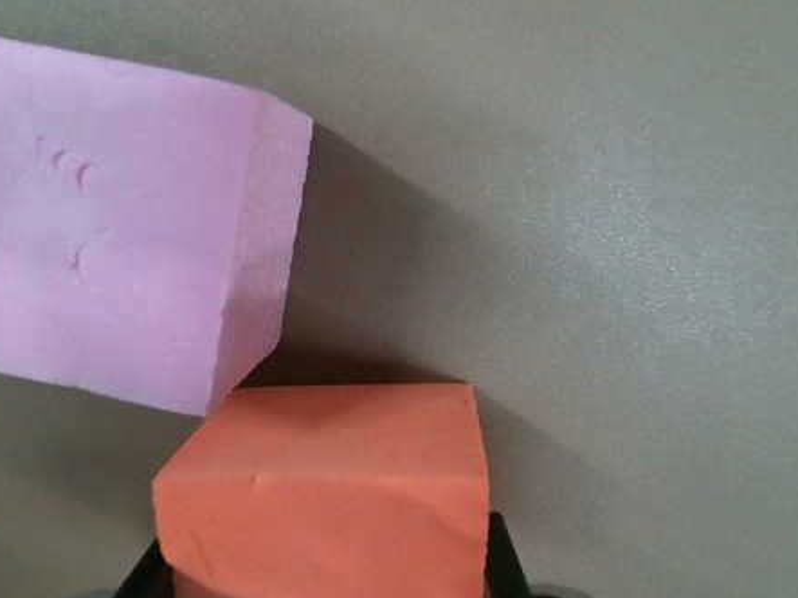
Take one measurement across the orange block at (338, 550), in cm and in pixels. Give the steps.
Physical size ≈ 6.1 cm
Opposite edges: (163, 550), (485, 550)
Size in the image = 485 - 163 = 322 px
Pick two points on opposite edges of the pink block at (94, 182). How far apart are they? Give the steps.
Physical size ≈ 5.8 cm
Opposite edges: (57, 381), (117, 61)
Size in the image = sqrt((117 - 57)^2 + (381 - 61)^2) = 326 px
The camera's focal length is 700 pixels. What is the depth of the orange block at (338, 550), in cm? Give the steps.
Depth = focal length * physical size / size in the image = 700 * 6.1 / 322 = 13.3 cm
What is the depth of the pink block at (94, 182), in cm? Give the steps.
Depth = focal length * physical size / size in the image = 700 * 5.8 / 326 = 12.5 cm
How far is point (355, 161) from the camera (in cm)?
17.6
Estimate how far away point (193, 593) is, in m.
0.132
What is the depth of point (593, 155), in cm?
17.1
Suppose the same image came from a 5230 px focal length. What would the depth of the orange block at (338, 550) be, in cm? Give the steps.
Depth = focal length * physical size / size in the image = 5230 * 6.1 / 322 = 99.1 cm
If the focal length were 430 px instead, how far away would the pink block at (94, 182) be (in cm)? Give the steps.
Depth = focal length * physical size / size in the image = 430 * 5.8 / 326 = 7.7 cm
